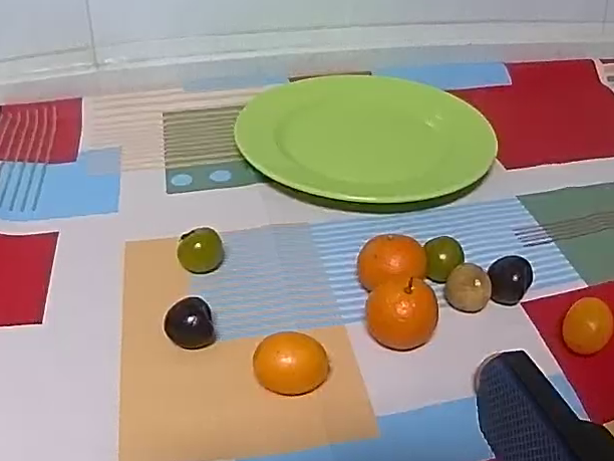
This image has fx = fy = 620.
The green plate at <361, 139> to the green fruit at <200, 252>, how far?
20.3 cm.
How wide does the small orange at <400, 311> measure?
3.9 cm.
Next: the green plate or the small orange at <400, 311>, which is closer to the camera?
The small orange.
